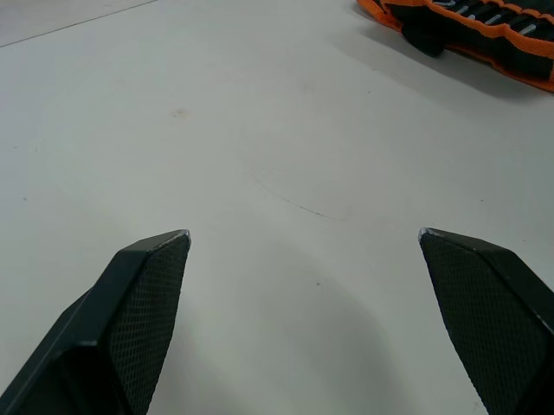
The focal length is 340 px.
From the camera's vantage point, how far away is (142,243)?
0.082 m

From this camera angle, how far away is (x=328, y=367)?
0.119 meters

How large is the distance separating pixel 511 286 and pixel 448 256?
0.071 ft

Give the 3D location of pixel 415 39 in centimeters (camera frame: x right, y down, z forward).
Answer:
(10.8, -13.1, 26.3)

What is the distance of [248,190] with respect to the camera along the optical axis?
173 mm

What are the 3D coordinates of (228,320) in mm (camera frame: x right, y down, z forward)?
(-18, 43, 128)

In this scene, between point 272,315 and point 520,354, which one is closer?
point 520,354

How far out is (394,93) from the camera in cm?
23.0

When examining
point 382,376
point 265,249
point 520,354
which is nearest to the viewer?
point 520,354

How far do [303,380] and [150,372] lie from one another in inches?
2.49

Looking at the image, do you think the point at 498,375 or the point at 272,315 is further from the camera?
the point at 272,315

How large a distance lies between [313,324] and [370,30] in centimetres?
24.9

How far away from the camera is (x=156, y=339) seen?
75 millimetres

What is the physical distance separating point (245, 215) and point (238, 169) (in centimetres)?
3.0

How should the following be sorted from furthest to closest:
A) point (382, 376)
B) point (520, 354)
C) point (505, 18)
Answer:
point (505, 18), point (382, 376), point (520, 354)

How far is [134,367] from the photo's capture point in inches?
2.52

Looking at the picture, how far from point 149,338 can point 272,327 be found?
66mm

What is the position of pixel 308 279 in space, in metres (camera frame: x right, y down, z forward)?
(0.013, 0.031, 0.143)

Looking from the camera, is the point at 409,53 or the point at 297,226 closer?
the point at 297,226

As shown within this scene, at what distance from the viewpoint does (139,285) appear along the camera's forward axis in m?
0.066

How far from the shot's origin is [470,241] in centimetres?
8.2

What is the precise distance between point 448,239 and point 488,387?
0.110ft

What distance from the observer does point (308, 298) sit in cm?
13.7
